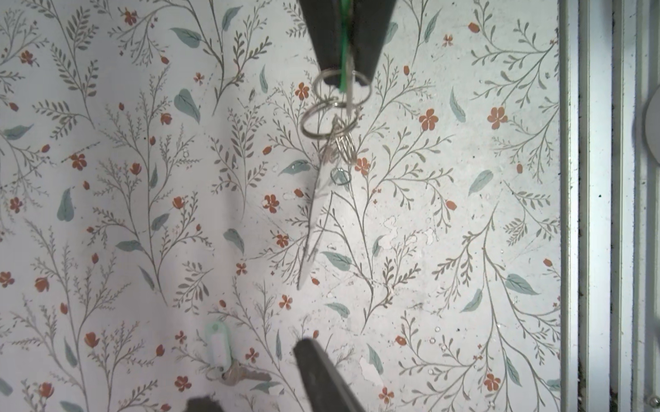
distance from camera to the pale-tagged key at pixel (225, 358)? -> Relative to the camera, the pale-tagged key at pixel (225, 358) sits at a depth of 11.3 in.
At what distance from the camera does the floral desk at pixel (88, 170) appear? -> Measured from the camera, the floral desk at pixel (88, 170) is 12.2 in away.
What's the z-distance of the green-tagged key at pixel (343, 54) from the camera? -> The green-tagged key at pixel (343, 54) has a depth from the camera of 3.3 in.
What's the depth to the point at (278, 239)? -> The estimated depth of the point at (278, 239) from the camera is 11.3 in.
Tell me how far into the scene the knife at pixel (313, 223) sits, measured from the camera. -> The camera depth at the knife at pixel (313, 223) is 11.1 in.
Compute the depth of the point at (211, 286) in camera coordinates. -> Seen from the camera, the point at (211, 286) lies at a depth of 11.5 in.
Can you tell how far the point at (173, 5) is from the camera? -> The range from the camera to the point at (173, 5) is 12.0 in.
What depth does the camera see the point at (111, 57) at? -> The distance between the camera and the point at (111, 57) comes out to 12.2 in.
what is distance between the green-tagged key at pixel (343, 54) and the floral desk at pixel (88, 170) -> A string stretched from the green-tagged key at pixel (343, 54) to the floral desk at pixel (88, 170) would measure 13.2 in.
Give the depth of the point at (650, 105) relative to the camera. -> The point at (650, 105) has a depth from the camera of 9.7 in.
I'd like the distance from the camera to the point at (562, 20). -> The camera sees the point at (562, 20) at a depth of 10.5 in.
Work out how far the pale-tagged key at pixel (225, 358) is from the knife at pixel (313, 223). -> The segment joining the pale-tagged key at pixel (225, 358) and the knife at pixel (313, 223) has a length of 6.2 in.
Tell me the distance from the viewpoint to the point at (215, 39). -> Looking through the camera, the point at (215, 39) is about 11.8 in away.
